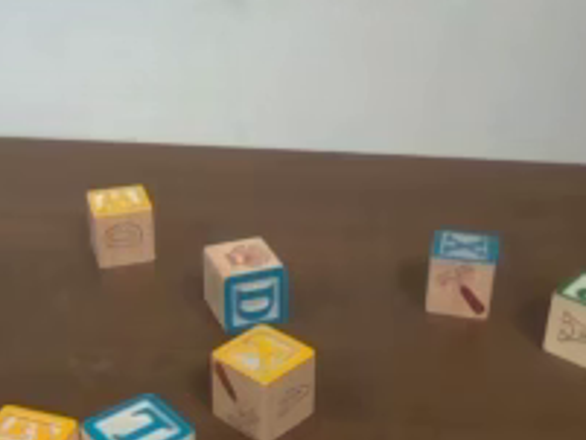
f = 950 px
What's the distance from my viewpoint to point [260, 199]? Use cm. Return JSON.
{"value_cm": 58.0}
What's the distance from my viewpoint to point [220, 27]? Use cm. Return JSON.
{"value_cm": 61.7}
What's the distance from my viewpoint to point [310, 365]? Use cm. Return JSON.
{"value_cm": 38.0}
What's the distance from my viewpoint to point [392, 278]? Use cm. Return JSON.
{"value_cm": 49.8}
